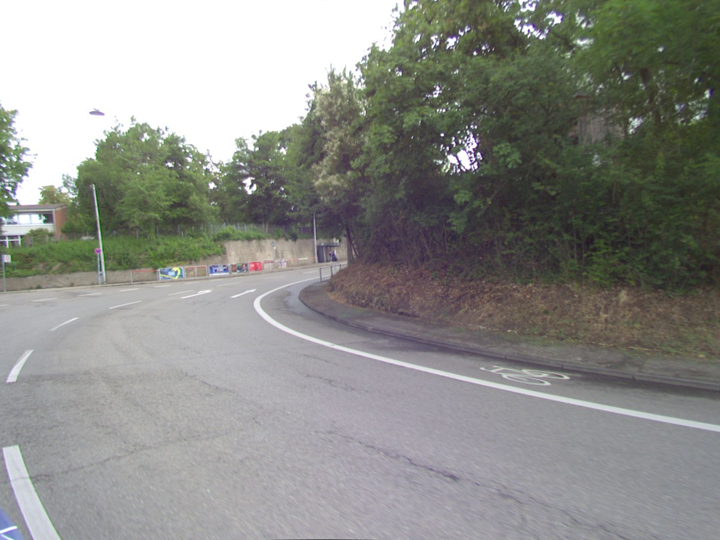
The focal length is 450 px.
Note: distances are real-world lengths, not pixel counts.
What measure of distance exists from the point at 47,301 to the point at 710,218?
22.1 meters

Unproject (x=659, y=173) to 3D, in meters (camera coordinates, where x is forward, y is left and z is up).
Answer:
(8.99, -5.66, 1.78)

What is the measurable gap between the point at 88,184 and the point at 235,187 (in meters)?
15.7

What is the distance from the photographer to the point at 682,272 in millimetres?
9373

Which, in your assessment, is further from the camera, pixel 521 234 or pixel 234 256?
pixel 234 256

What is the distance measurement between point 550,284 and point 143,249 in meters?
38.2

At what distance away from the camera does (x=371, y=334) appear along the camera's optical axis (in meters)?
10.6

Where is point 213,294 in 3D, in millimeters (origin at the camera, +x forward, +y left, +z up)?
(21675, 7212, -1188)

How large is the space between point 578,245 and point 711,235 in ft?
7.54

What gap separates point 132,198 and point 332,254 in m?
32.9

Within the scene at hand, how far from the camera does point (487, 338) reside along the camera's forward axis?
370 inches

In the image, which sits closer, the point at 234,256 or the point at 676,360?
the point at 676,360

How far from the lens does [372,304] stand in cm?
1461

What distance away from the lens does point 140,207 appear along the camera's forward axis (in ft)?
141

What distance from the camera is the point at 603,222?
10.7 metres

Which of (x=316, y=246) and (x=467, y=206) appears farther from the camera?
(x=316, y=246)

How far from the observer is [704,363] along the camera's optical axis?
282 inches

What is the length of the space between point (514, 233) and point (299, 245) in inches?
1953

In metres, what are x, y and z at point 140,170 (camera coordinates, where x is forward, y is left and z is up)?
(44.26, 22.40, 9.83)

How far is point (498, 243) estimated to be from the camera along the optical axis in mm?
13409

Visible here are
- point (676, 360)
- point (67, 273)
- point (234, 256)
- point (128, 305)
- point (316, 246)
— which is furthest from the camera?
point (316, 246)

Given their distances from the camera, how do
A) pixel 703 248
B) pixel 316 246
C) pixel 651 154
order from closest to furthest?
pixel 703 248, pixel 651 154, pixel 316 246

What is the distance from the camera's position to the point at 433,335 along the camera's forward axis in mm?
9883
